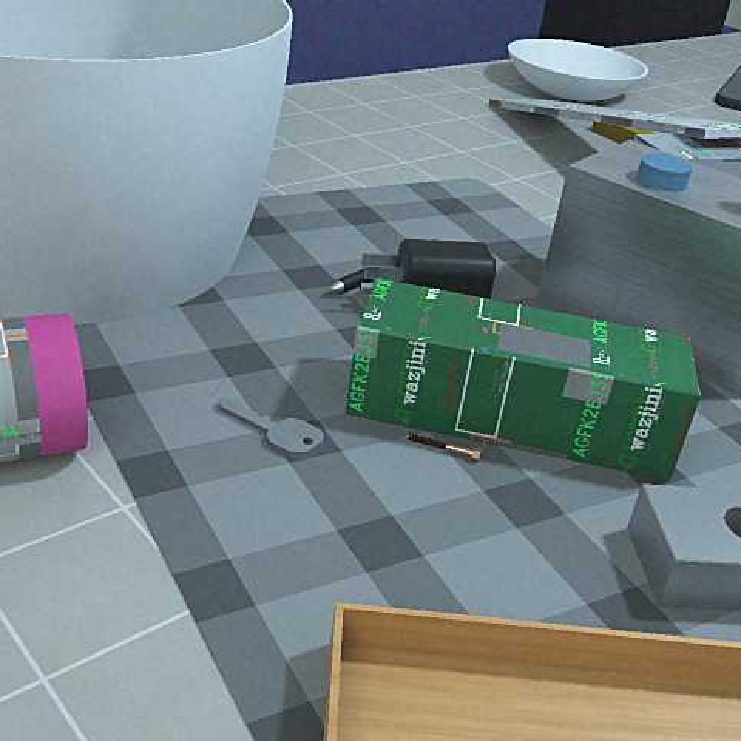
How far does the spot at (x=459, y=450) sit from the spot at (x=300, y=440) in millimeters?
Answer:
59
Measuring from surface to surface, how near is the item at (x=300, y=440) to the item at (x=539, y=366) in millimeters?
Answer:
18
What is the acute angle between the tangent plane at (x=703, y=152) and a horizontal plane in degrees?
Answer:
1
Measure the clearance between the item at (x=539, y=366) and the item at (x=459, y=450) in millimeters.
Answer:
7
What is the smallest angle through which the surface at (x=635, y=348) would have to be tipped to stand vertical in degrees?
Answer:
90
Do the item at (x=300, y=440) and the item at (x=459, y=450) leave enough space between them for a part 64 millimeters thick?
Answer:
no
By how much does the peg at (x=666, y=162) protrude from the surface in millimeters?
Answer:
9
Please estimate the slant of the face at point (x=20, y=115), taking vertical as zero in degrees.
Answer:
3
